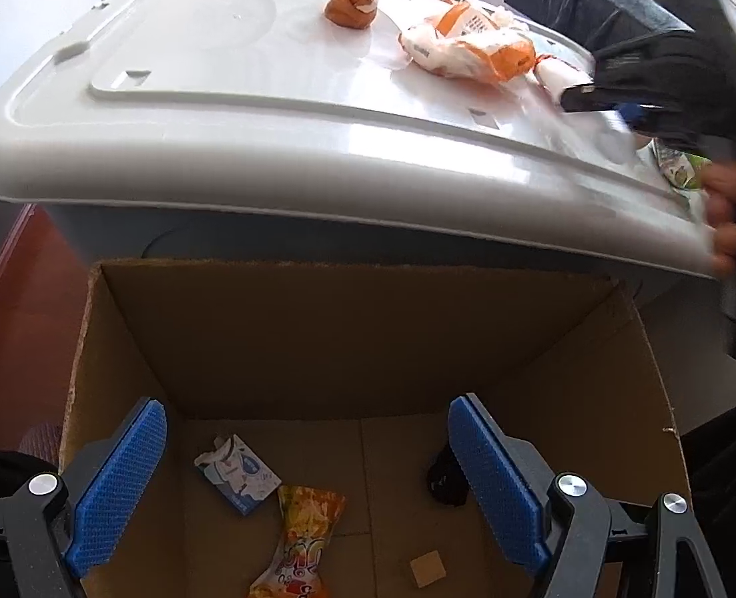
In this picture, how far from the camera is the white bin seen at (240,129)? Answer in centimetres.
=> 17.5 cm from the camera.
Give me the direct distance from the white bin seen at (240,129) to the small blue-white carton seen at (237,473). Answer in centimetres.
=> 32.1 cm or so.
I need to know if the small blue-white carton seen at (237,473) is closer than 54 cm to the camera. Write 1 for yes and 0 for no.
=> 1
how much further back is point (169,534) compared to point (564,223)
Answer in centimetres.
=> Looks like 7.8 cm.
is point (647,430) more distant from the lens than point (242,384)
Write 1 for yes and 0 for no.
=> 0
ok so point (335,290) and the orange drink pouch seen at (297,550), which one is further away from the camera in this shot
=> The orange drink pouch seen at (297,550) sits farther back.
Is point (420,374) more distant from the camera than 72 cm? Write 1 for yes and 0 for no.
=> 0
